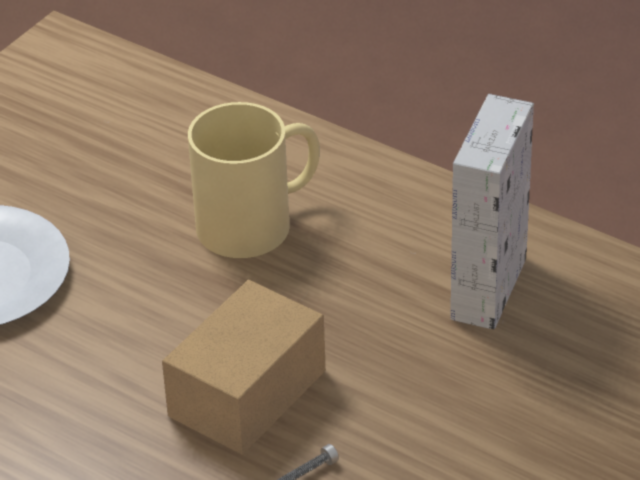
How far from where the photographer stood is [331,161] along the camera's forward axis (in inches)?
78.36

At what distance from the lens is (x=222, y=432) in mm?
1721

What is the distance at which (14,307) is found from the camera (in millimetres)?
1840

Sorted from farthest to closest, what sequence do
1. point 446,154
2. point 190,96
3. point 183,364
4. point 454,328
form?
point 446,154
point 190,96
point 454,328
point 183,364

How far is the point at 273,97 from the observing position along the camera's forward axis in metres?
3.235

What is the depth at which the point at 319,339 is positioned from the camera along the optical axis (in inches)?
69.23

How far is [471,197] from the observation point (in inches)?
68.27

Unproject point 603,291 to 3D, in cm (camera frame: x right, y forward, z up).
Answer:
(24.0, 185.2, -4.4)

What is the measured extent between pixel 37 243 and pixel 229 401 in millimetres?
301

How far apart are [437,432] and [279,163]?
278 mm

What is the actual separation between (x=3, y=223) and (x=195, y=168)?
0.191 m

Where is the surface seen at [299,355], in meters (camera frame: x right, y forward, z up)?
(-0.016, 1.739, -0.092)

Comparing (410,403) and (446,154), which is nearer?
(410,403)

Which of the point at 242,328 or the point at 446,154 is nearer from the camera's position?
the point at 242,328

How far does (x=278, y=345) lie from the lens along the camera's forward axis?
1723 mm

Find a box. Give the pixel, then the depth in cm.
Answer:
[490, 210], 173.6 cm

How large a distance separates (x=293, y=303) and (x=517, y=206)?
20.4cm

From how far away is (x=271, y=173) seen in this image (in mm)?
1848
